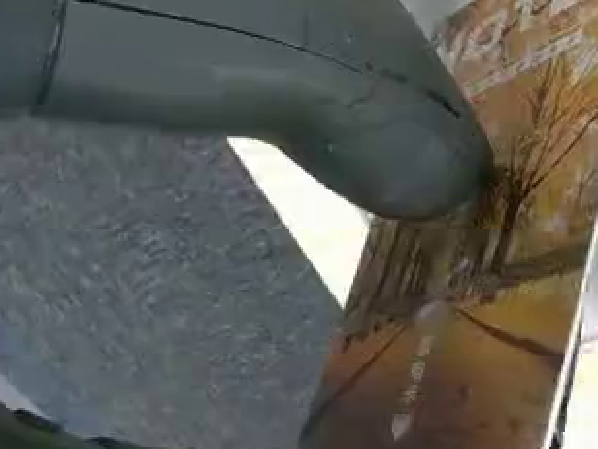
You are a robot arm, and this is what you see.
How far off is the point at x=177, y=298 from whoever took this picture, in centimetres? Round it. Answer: 133 centimetres
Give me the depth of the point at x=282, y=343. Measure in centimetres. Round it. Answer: 132 centimetres
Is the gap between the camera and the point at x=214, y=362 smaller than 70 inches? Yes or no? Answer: Yes
